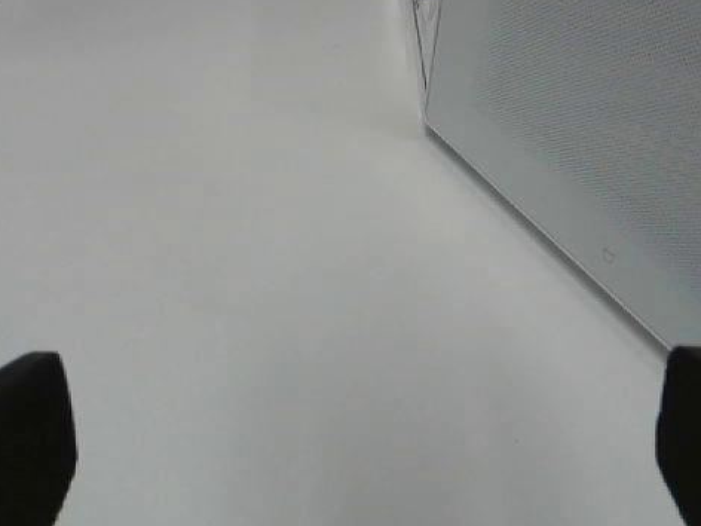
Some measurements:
- Determine the distance from the surface at (484, 303) to the surface at (490, 190). (Unit: inches) Tell me briefly.
- Measured in 3D, the distance from the surface at (484, 303) to the surface at (490, 190) is 3.7 in.
- From the camera, how far is the surface at (666, 517) (inches)? Tell me briefly.
- The surface at (666, 517) is at a depth of 13.9 in.
- What's the distance to the surface at (666, 263) from the camera position (inches)? Tell me briefly.
- Seen from the camera, the surface at (666, 263) lies at a depth of 15.0 in.
